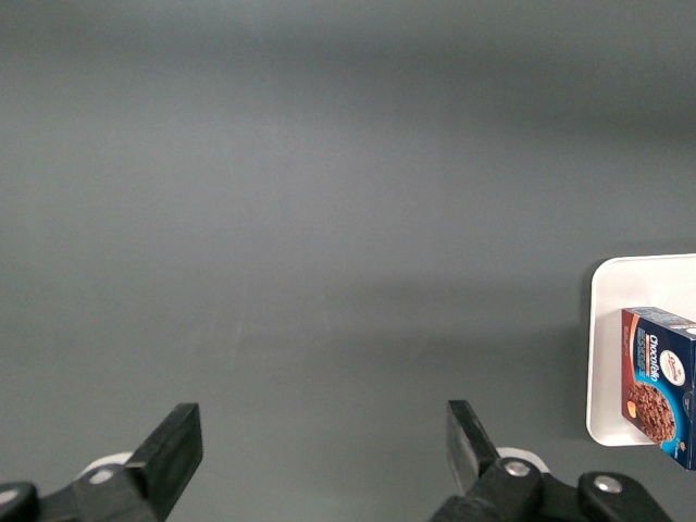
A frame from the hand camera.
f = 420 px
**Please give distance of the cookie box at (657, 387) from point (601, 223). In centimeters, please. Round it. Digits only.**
21

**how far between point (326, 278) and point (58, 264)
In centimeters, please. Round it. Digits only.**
36

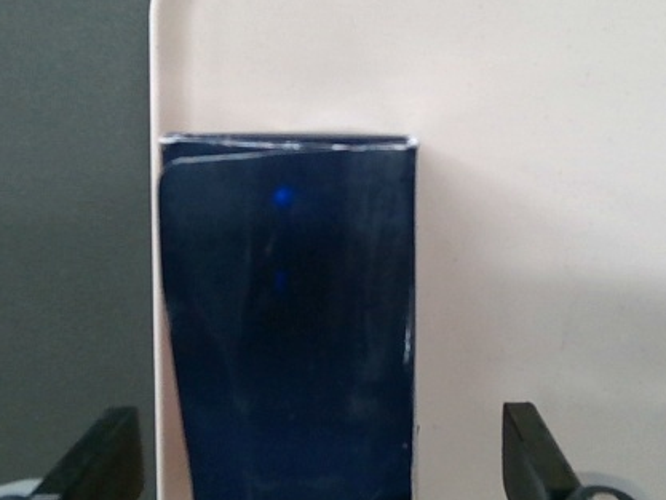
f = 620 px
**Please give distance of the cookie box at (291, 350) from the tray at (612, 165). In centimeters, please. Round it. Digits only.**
13

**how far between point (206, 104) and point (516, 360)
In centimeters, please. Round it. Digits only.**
14

